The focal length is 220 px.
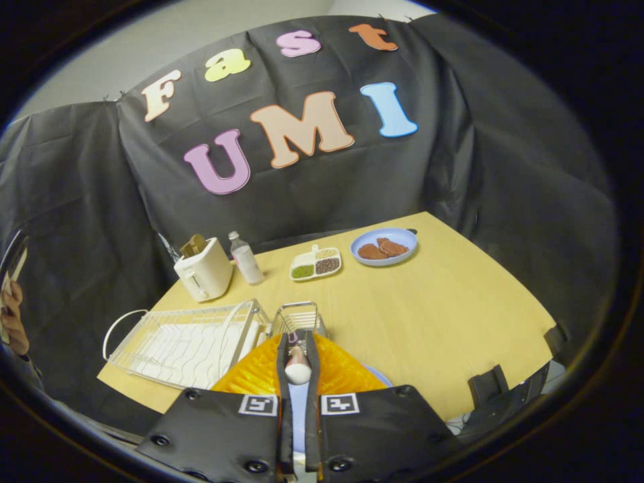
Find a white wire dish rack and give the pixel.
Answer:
(188, 342)

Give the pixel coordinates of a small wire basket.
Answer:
[299,316]

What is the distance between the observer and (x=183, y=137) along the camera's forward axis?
759 mm

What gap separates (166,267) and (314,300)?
921 mm

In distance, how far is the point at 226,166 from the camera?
83.3 cm

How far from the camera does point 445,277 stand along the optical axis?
1.459 ft

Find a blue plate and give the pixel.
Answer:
(378,373)

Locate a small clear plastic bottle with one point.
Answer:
(245,259)

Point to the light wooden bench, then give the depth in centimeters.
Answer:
(443,314), 35.6 centimeters

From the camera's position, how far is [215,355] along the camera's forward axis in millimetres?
377

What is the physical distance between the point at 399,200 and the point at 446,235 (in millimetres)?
301

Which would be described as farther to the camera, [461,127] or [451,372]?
[461,127]

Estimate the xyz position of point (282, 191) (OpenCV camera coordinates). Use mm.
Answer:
(-159, -239, 880)

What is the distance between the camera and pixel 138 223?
831 millimetres

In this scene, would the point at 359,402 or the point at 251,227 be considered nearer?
the point at 359,402

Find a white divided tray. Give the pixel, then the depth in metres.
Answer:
[315,263], 0.646 metres

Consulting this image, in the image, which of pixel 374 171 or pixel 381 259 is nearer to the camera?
pixel 381 259

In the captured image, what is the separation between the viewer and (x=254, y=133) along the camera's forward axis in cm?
77.1

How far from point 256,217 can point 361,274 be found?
1.912 ft

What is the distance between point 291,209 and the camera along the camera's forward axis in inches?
35.90

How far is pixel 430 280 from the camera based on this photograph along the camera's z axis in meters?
0.46

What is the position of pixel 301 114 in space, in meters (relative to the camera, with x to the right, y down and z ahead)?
(-0.066, -0.585, 0.738)

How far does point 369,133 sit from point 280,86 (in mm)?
437
